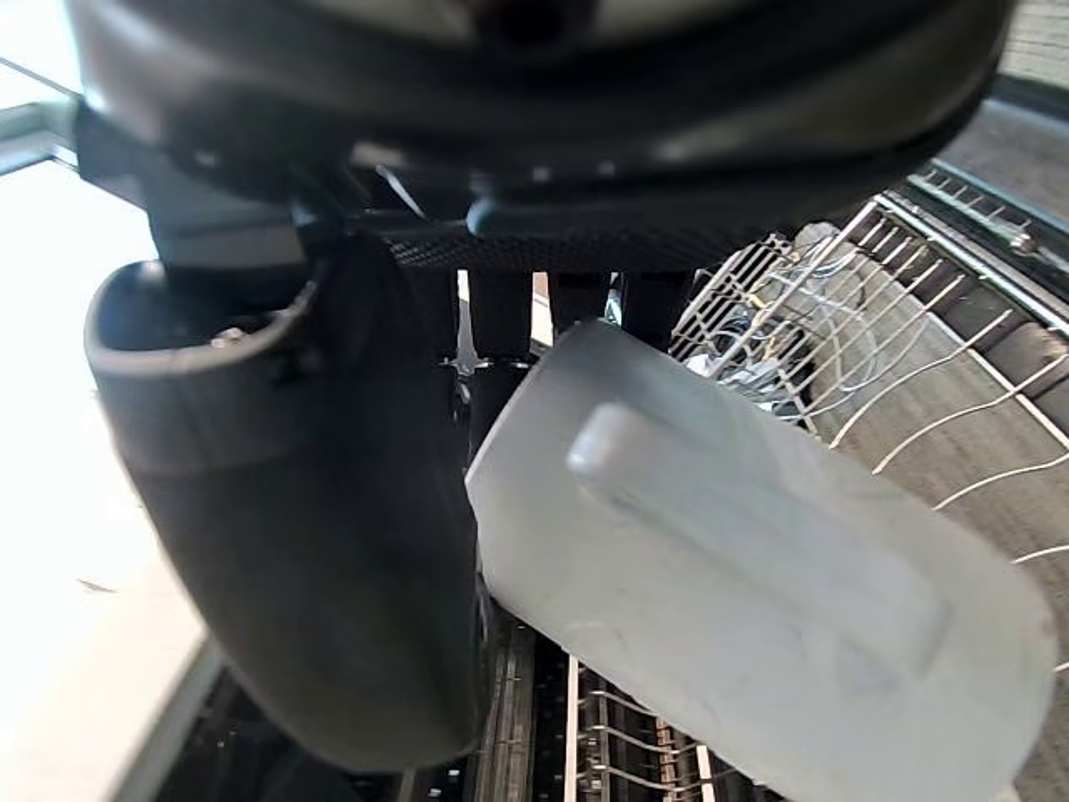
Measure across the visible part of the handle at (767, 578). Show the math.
True span ≈ 5.2 cm
Endpoints: (679, 728), (841, 455)
Span in pixels = √((841 - 679)² + (728 - 455)²) = 317 px
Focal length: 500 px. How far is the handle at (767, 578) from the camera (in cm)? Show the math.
Distance = focal length × true span / span in pixels = 500 × 5.2 / 317 = 8.2 cm
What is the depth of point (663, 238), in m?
0.07
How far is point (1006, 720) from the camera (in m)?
0.07
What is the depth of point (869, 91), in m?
0.05
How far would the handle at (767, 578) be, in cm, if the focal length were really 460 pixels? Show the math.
Distance = focal length × true span / span in pixels = 460 × 5.2 / 317 = 7.5 cm
